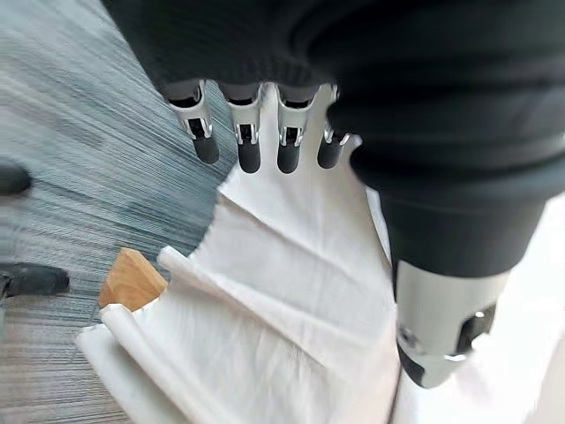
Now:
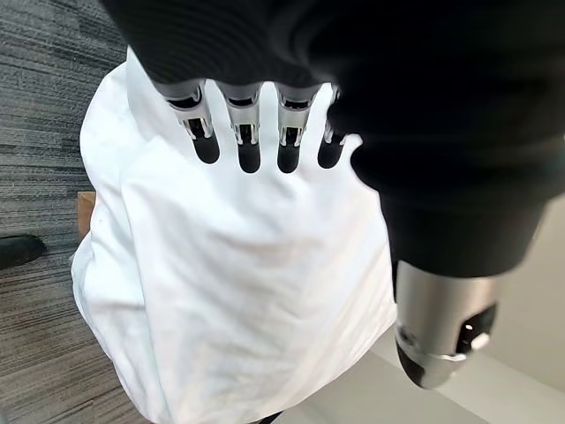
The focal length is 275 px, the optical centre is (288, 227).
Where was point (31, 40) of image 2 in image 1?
[144, 126]
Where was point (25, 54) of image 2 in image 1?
[135, 134]
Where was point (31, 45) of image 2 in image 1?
[142, 130]
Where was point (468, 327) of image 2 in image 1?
on the gripper
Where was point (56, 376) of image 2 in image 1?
out of view
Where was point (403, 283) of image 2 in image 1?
on the gripper
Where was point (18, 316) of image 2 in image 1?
[9, 352]
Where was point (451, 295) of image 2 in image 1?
on the gripper
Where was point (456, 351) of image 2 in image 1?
on the gripper
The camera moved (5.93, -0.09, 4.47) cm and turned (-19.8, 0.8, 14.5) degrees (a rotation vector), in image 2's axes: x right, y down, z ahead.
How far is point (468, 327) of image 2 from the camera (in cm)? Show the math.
Same point in image 1: it moves with the camera, so can't triangulate
Estimated depth ≈ 6.8 cm
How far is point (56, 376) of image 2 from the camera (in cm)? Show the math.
Same point in image 1: out of view, so can't triangulate
Estimated depth ≈ 74.2 cm
